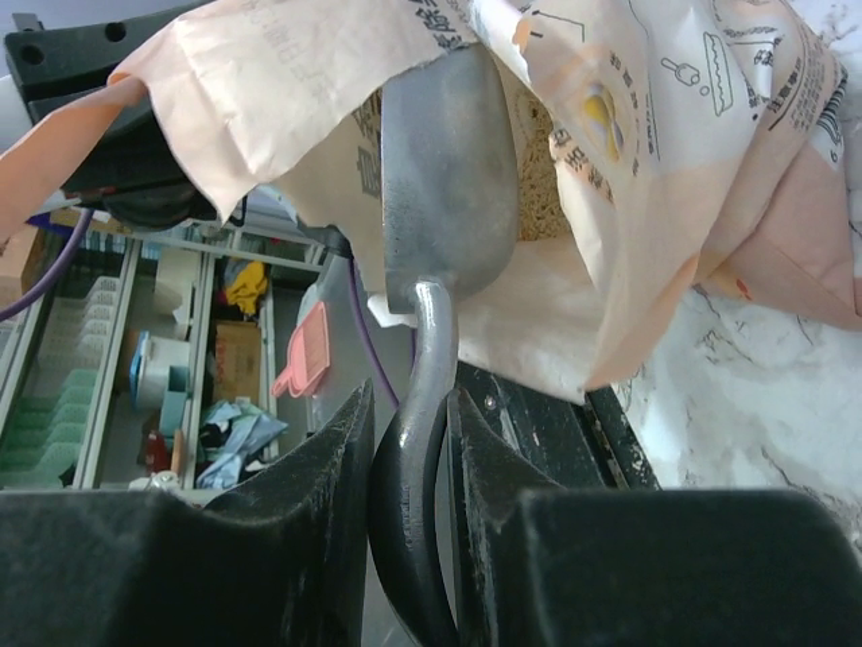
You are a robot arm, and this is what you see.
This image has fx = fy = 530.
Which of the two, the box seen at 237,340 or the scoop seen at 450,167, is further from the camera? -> The box.
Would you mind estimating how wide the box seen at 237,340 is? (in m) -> 0.194 m.
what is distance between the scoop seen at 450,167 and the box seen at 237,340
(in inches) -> 98.3 in.
